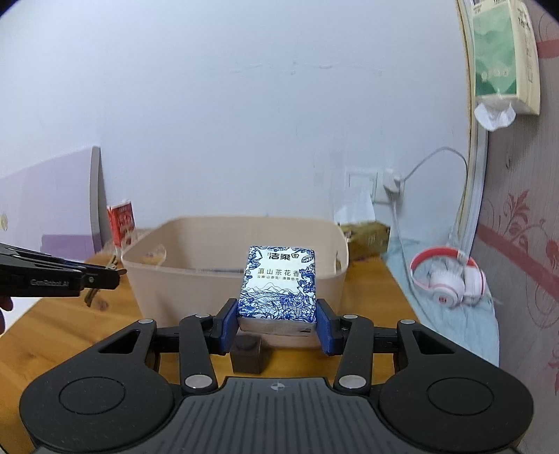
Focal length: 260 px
- I'm wondering how far the spot at (360, 187) is from the spot at (82, 225). Give it in centimeters.
- 89.2 centimetres
- If I drew a straight line from the spot at (450, 135) to the spot at (307, 198), how long would it be, in centimeters?
- 48.2 centimetres
- How far into the scene is the spot at (307, 198), counting from the camera, in centimeters?
- 71.5 centimetres
